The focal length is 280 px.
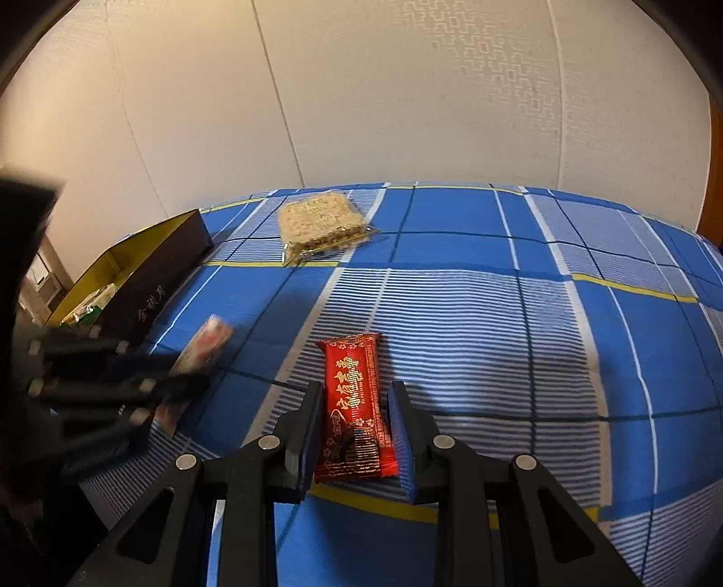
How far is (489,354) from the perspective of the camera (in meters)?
0.13

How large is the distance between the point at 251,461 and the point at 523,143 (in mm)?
416

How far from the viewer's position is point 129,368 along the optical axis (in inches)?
4.84

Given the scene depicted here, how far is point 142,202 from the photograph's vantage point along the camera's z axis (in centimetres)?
51.5

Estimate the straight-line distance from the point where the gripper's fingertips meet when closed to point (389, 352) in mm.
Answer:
30

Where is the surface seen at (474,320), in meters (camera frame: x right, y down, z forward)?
(0.068, 0.004, 0.150)

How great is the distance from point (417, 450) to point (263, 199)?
394mm

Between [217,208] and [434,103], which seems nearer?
[434,103]

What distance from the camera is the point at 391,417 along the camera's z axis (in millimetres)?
109

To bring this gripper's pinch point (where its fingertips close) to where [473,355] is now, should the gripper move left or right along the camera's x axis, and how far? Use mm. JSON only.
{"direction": "right", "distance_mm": 60}

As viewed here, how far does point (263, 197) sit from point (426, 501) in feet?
1.39

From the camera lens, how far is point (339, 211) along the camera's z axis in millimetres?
251

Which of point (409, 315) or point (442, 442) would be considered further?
point (409, 315)

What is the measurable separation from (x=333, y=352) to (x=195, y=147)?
0.51 m

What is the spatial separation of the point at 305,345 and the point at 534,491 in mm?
139

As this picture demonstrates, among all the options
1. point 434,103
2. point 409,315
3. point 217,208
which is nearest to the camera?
point 409,315

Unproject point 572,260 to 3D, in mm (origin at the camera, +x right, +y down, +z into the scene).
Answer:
(170, -42, 167)

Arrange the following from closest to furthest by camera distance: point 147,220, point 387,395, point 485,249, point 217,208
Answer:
point 387,395, point 485,249, point 217,208, point 147,220

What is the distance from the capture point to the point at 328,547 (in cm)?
8.2

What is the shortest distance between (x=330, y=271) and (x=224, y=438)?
142 mm

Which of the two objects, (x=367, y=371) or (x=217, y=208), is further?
(x=217, y=208)

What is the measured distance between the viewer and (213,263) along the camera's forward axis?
0.27 meters

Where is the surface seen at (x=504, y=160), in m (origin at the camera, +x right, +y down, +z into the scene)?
(0.200, -0.207, 0.293)

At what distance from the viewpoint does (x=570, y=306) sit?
0.14 meters

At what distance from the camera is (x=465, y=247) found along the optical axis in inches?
7.95

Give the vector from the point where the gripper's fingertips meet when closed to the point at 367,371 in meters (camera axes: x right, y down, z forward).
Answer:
(0.004, -0.011, -0.005)

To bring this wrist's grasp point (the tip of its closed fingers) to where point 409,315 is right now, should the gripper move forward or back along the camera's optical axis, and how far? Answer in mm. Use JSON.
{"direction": "forward", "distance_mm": 34}
